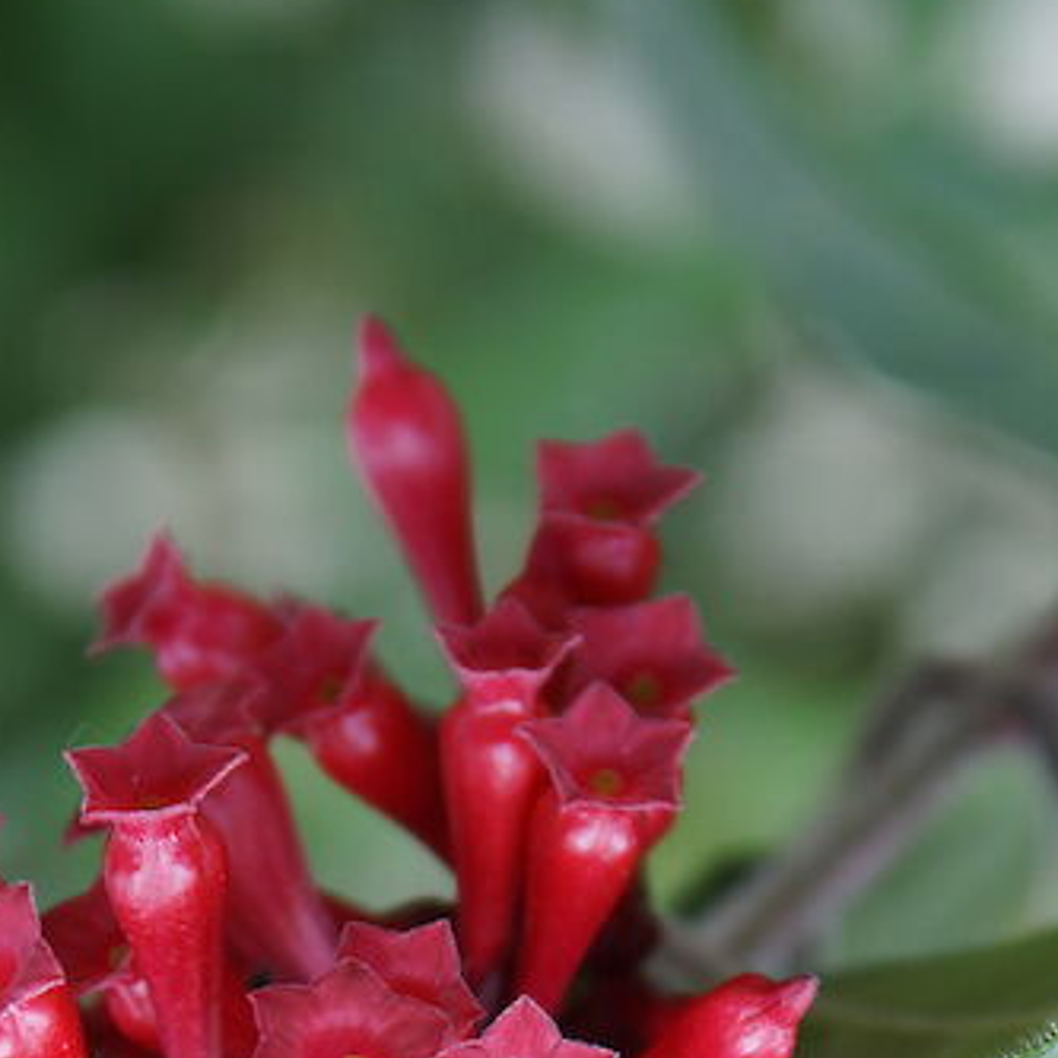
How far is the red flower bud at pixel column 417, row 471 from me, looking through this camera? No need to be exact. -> around 22 cm
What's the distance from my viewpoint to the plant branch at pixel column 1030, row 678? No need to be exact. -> around 23 cm
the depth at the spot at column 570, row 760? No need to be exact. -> around 20 cm
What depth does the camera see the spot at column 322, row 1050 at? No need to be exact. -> around 19 cm
